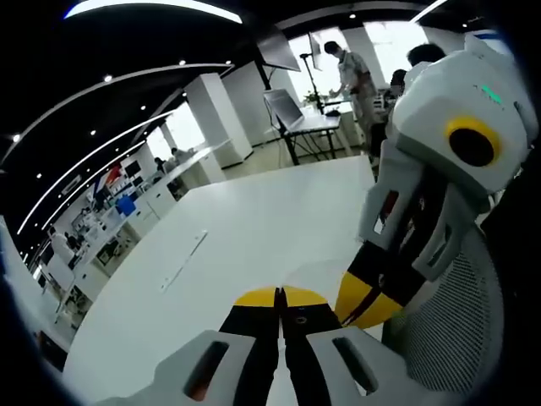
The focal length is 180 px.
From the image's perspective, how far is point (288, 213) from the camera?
54.9cm

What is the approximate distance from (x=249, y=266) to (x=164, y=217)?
2.814ft

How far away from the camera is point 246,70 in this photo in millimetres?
3847

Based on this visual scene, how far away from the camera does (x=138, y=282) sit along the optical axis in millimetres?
509

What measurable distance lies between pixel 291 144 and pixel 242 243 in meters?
0.730

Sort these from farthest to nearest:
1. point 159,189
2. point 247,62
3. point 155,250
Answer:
point 247,62, point 159,189, point 155,250

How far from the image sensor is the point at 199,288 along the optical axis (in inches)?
16.23

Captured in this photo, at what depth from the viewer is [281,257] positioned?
1.352ft

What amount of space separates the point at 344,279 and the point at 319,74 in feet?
13.623

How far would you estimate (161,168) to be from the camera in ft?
11.577

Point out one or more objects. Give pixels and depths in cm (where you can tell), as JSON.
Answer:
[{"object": "white table", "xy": [254, 229], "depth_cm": 54.7}, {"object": "mesh chair", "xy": [456, 330]}]

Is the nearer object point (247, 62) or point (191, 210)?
point (191, 210)

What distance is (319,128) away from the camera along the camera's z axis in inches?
29.99

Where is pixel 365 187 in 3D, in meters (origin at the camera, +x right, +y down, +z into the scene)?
(0.279, -0.049, 0.505)

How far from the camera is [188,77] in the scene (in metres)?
3.257

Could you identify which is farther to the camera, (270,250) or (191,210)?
(191,210)

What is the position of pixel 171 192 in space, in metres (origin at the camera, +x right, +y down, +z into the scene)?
(-2.083, -0.216, 3.140)

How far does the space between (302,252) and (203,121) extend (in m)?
4.598
